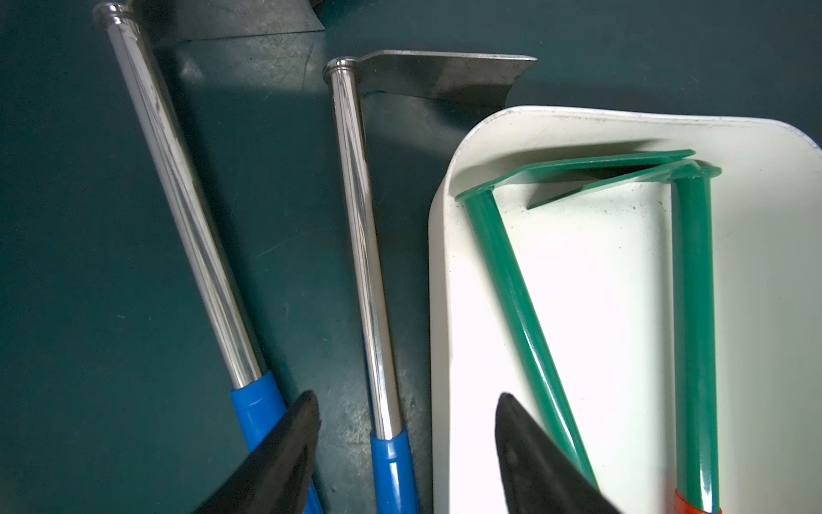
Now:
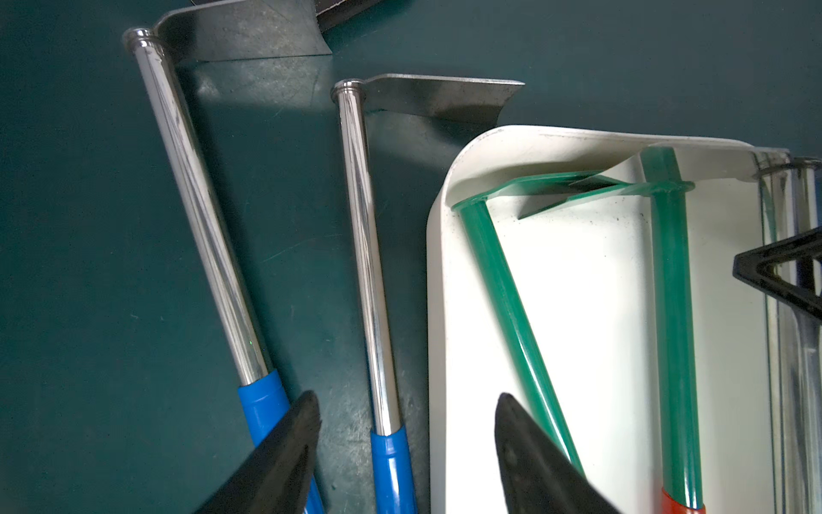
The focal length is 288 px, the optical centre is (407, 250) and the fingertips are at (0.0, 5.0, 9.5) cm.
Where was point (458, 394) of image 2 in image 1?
[462, 394]
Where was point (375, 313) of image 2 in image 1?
[374, 310]
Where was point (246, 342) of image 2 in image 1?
[237, 343]
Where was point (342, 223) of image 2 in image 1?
[337, 215]
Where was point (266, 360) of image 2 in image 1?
[259, 362]
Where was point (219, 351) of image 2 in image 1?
[210, 352]
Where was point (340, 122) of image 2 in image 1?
[333, 105]
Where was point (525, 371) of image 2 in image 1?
[533, 371]
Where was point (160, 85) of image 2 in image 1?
[137, 67]
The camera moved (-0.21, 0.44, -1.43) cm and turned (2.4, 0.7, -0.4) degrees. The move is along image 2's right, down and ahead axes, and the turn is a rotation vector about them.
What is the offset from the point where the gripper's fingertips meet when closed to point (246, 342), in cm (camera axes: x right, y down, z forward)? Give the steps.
Match in image 1: (237, 343)
Lens distortion: small
Corrected for the turn = (237, 343) rotated by (-2.4, -0.7, 0.4) degrees = (229, 356)
Disparity in x = 229 − 246 = -17 px
Pixels from centre = 229 − 407 = -178 px
Depth = (focal length × move right − pixels from centre × move ahead) / disparity = (288 × (-0.21) − (-178) × (-1.43)) / (-17) = (-60.48 − 254.54) / (-17) = -315.02 / (-17) = 18.5 cm
Right of the camera ≈ -10.3 cm
Down from the camera ≈ 5.6 cm
Offset = (right, down, depth) − fingertips = (-10.3, 5.6, 18.5) − (0.0, 5.0, 9.5) = (-10.3, 0.6, 9.0) cm
Is that point where the fingertips would close? no
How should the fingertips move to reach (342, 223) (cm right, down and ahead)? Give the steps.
Match in image 1: (337, 215)
Lens distortion: small
Corrected for the turn = (337, 215) rotated by (-2.4, -0.7, 0.4) degrees = (334, 227)
Disparity in x = 334 − 342 = -8 px, too small to triangulate
Depth by eye ≈ 22.9 cm
Right of the camera ≈ -5.2 cm
Down from the camera ≈ -2.0 cm
Offset = (right, down, depth) − fingertips = (-5.2, -2.0, 22.9) − (0.0, 5.0, 9.5) = (-5.2, -7.0, 13.4) cm
Is that point where the fingertips would close? no
